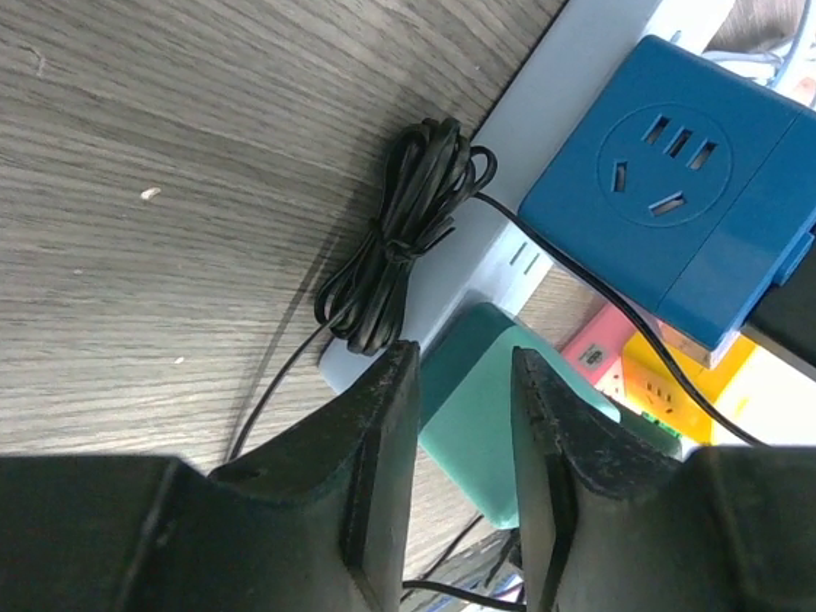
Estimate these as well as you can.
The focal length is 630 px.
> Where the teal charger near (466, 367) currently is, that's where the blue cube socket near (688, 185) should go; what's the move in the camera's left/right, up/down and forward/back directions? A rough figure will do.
Left by 53 millimeters, then down by 46 millimeters, then forward by 20 millimeters
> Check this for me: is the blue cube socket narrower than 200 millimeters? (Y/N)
Y
